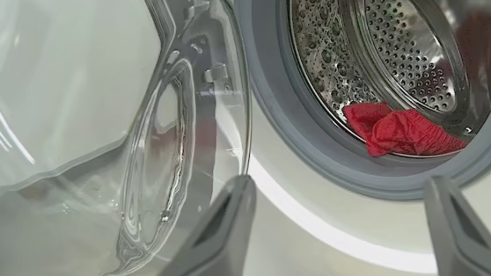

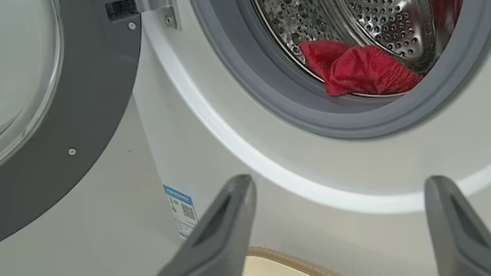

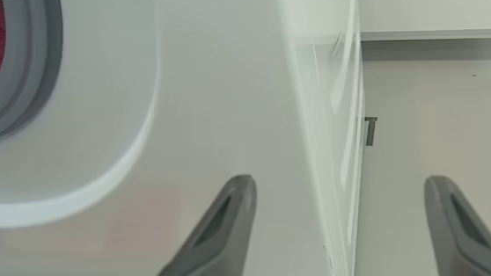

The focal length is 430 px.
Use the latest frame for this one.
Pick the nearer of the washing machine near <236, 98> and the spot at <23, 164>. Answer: the washing machine near <236, 98>
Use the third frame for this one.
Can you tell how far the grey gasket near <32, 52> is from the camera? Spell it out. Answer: twenty-eight centimetres
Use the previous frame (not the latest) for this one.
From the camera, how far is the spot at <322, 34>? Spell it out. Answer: seventy-two centimetres
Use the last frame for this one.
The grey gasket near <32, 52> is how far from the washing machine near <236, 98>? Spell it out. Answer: thirteen centimetres
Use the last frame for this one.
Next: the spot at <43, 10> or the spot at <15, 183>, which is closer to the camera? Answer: the spot at <43, 10>
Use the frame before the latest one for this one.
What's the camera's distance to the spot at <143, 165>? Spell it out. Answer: ninety-nine centimetres
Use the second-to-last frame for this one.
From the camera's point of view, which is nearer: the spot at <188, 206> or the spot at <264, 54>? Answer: the spot at <264, 54>
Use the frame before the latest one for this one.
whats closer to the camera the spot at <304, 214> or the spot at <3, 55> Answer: the spot at <3, 55>
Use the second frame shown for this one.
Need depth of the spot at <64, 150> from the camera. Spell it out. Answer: forty-five centimetres
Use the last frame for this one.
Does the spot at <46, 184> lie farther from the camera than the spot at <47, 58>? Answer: yes
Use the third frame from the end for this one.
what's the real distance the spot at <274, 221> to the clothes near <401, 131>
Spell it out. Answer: twenty centimetres
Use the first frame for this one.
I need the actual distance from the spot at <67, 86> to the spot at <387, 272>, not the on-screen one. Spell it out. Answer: thirty-six centimetres
